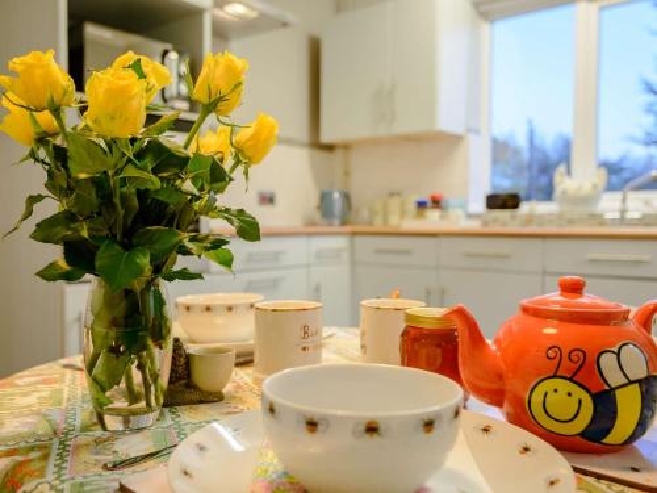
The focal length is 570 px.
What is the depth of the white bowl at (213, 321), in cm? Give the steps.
Opposite edges: (174, 302), (262, 299)
Real size ≈ 15.1 cm
Size in the image = √((262 - 174)² + (302 - 299)²) = 88 px
Distance from the camera = focal length · real size / size in the image = 570 · 15.1 / 88 = 97.8 cm
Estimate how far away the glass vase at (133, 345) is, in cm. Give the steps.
Opposite edges: (128, 289), (128, 429)
Real size ≈ 15.1 cm
Size in the image = 429 - 289 = 140 px
Distance from the camera = focal length · real size / size in the image = 570 · 15.1 / 140 = 61.5 cm
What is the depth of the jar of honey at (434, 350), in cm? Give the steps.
Opposite edges: (406, 310), (461, 384)
Real size ≈ 11.5 cm
Size in the image = √((461 - 406)² + (384 - 310)²) = 92 px
Distance from the camera = focal length · real size / size in the image = 570 · 11.5 / 92 = 71.2 cm
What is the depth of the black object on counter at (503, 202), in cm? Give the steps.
Opposite edges: (485, 201), (521, 201)
Real size ≈ 19.4 cm
Size in the image = 521 - 485 = 36 px
Distance from the camera = focal length · real size / size in the image = 570 · 19.4 / 36 = 307.2 cm
